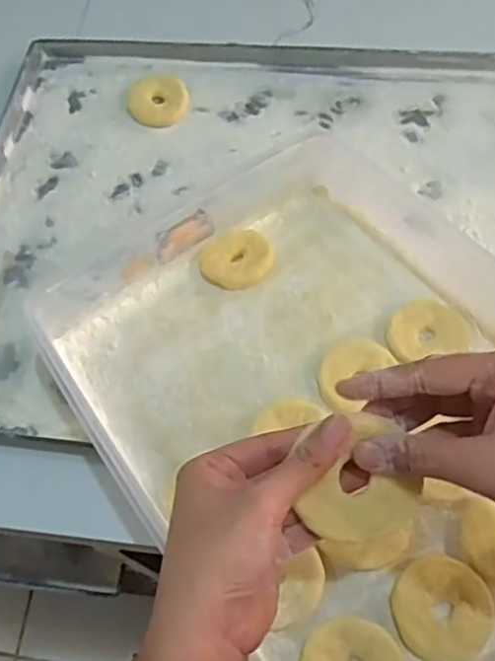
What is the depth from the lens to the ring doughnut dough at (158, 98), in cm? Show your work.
Edge pixels: (126, 100), (190, 100)
Physical size across the view ~ 6.2 cm
Size in the image = 190 - 126 = 64 px
Focal length ~ 630 px
Distance = focal length * physical size / size in the image = 630 * 6.2 / 64 = 61.0 cm
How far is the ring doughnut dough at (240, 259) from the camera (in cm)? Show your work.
Edge pixels: (197, 258), (274, 258)
Physical size across the view ~ 6.3 cm
Size in the image = 274 - 197 = 77 px
Distance = focal length * physical size / size in the image = 630 * 6.3 / 77 = 51.5 cm
